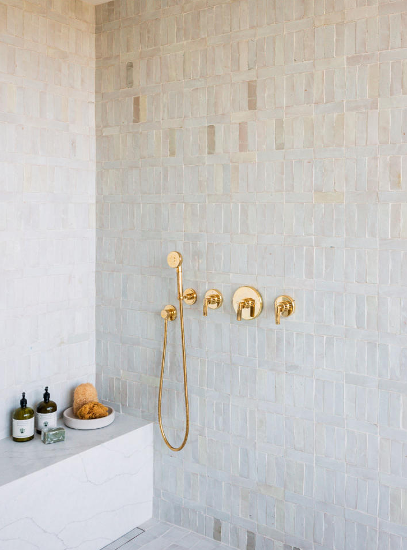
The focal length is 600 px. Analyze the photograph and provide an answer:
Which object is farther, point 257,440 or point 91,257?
point 91,257

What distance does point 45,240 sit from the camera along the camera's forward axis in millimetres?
2638

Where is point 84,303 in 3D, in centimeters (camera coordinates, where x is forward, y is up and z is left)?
(284, -13, 56)

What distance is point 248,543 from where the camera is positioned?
2.43 meters

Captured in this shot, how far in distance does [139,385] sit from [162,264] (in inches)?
22.2

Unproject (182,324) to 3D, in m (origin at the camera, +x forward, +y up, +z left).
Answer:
(2.51, -0.20, 0.09)

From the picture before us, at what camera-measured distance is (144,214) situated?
2670 mm

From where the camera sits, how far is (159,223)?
2.62 metres

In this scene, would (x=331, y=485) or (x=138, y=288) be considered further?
(x=138, y=288)

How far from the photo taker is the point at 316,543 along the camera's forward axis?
2253 mm

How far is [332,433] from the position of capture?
2.19 metres

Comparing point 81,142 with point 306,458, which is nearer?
point 306,458

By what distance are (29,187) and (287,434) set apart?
1466 millimetres

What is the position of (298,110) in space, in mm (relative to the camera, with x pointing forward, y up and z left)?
(2180, 611, -355)

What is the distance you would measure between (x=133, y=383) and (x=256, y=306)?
2.58 ft

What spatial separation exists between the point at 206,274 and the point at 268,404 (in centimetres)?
58

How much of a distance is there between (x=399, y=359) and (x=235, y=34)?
4.55 ft

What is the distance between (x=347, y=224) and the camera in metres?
2.10

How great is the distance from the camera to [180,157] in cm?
253

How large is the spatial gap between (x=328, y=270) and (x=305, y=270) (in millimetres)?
91

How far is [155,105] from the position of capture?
2.59m
